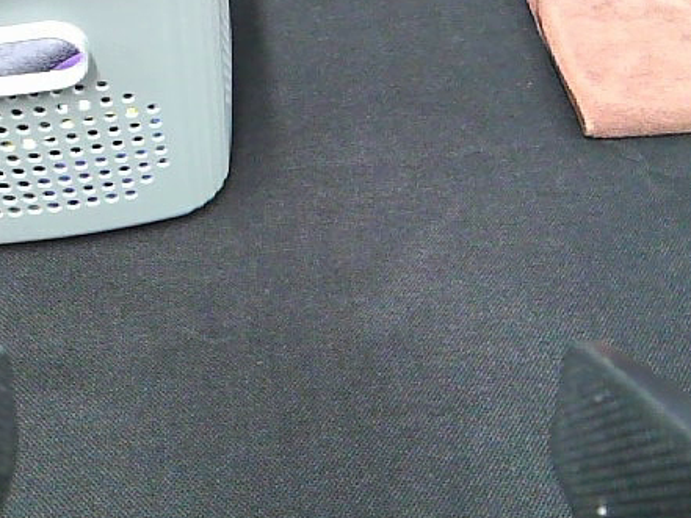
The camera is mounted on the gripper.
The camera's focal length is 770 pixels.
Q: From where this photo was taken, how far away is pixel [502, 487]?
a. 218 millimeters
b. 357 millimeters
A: b
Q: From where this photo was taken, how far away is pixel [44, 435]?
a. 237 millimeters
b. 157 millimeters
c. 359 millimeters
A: c
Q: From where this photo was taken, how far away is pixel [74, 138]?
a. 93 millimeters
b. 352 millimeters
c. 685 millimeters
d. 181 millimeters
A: b
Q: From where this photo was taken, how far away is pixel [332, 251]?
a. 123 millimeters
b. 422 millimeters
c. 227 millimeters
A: b
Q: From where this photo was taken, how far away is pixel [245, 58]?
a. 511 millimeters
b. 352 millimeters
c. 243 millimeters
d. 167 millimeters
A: a
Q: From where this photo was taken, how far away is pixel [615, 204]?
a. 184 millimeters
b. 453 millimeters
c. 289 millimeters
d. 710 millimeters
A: b
